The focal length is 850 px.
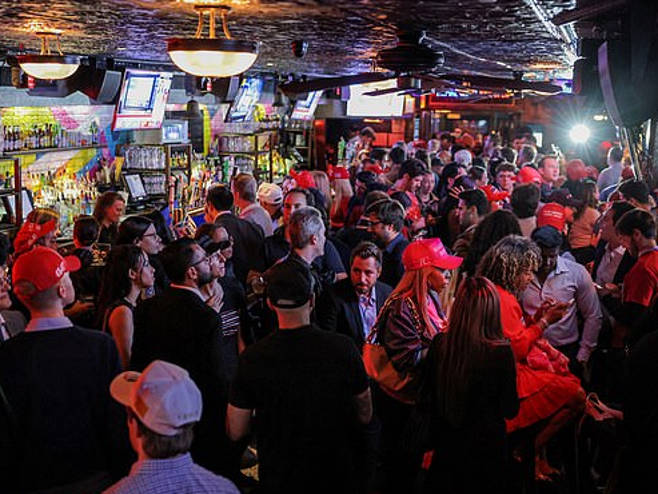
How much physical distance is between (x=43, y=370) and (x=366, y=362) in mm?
1553

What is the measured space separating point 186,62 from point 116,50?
3717 mm

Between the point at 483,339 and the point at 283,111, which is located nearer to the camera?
the point at 483,339

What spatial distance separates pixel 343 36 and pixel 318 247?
1541 millimetres

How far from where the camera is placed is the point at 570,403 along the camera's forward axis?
4.14 meters

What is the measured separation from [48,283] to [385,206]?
2.78m

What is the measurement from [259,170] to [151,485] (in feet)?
38.8

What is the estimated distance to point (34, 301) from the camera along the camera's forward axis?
306cm

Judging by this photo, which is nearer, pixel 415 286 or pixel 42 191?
pixel 415 286

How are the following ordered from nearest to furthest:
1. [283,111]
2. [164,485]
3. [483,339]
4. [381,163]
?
[164,485] < [483,339] < [381,163] < [283,111]

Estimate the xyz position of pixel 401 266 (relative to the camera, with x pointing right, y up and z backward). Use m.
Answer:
(0.46, -0.12, -5.48)

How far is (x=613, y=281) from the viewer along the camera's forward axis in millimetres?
5739

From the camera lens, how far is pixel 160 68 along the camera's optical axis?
9.90 metres

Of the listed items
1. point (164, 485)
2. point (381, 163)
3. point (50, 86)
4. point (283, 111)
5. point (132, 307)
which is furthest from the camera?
point (283, 111)

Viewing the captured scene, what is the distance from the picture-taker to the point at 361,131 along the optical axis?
16979mm

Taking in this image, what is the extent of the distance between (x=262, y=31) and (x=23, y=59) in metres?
1.82

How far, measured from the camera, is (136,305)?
4.13 metres

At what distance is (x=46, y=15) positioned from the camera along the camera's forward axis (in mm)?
4584

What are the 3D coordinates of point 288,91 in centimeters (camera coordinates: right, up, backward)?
(-24, 92, -506)

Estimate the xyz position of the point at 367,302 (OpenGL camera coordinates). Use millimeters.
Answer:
(203, -291, -4494)

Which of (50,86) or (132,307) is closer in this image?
(132,307)

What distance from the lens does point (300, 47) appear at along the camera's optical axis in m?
5.35

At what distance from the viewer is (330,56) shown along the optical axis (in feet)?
26.6
